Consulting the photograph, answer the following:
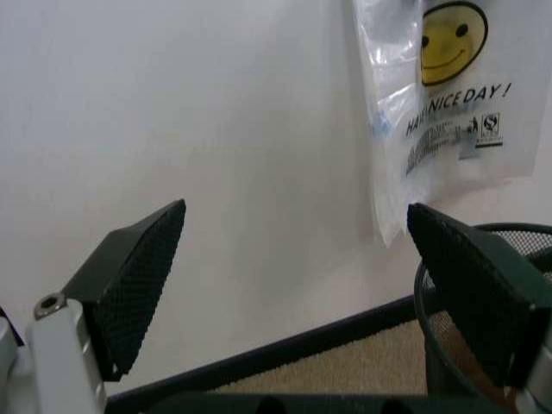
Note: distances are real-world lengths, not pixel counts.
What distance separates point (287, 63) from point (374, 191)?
0.20 metres

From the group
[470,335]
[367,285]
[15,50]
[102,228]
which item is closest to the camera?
[470,335]

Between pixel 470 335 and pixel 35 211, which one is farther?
pixel 35 211

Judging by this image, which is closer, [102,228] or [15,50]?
[15,50]

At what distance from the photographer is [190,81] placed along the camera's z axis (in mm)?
418

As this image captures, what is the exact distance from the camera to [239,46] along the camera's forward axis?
0.41 m

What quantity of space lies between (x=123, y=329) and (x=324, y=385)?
54.4cm

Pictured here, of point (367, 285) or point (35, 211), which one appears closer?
point (35, 211)

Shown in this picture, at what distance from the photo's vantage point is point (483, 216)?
57.1 cm

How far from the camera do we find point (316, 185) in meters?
0.50

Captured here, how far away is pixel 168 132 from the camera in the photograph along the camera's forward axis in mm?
436

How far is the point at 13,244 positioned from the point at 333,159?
0.54 metres

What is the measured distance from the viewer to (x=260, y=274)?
540 millimetres

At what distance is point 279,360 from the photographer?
1.967ft

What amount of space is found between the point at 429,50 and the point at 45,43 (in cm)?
55.3

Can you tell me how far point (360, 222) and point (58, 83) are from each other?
516mm

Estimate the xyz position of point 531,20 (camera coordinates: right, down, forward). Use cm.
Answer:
(36.3, -20.0, 39.7)

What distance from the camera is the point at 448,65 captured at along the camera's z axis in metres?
0.44

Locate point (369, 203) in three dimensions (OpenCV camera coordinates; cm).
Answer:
(17.8, -0.7, 52.7)

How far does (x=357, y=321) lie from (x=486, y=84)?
397 mm

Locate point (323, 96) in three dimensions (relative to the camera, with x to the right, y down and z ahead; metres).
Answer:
(0.080, -0.137, 0.454)

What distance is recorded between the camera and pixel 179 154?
45.0 centimetres

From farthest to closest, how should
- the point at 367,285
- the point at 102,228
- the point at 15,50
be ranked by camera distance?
the point at 367,285 → the point at 102,228 → the point at 15,50
